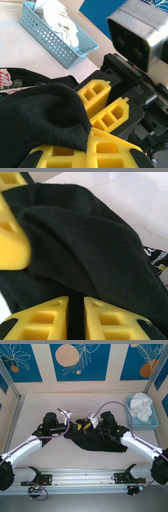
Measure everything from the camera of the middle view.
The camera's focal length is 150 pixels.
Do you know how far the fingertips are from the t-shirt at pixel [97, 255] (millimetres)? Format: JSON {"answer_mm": 45}
